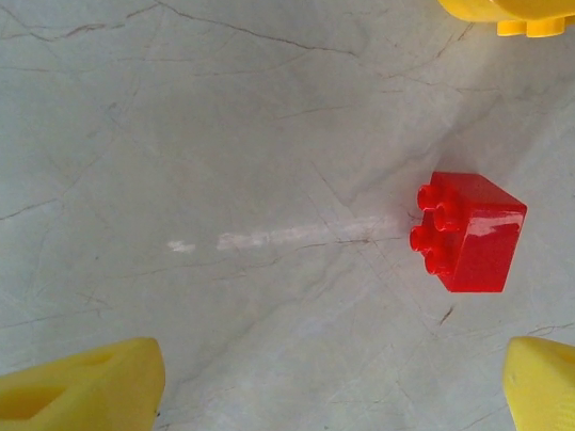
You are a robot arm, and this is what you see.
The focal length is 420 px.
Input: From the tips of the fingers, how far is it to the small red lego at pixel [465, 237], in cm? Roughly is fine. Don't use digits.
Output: six centimetres
